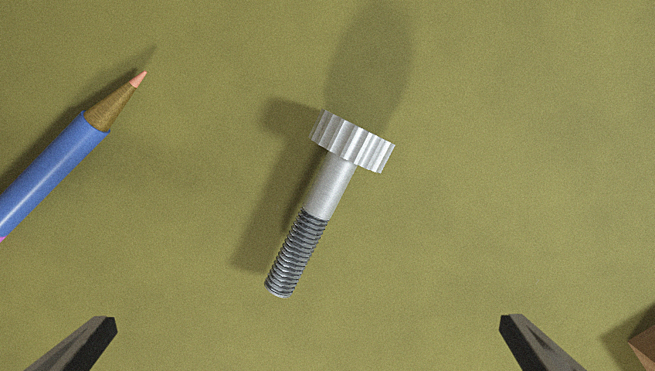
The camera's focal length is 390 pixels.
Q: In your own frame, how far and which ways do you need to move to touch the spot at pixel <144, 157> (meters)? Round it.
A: left: 0.09, up: 0.01, forward: 0.11
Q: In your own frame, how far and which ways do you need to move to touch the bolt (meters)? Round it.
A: right: 0.00, up: 0.00, forward: 0.09
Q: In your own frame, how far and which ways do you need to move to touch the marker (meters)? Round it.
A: left: 0.12, up: 0.02, forward: 0.10
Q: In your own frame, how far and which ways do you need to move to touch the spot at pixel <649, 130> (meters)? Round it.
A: right: 0.17, up: 0.03, forward: 0.12
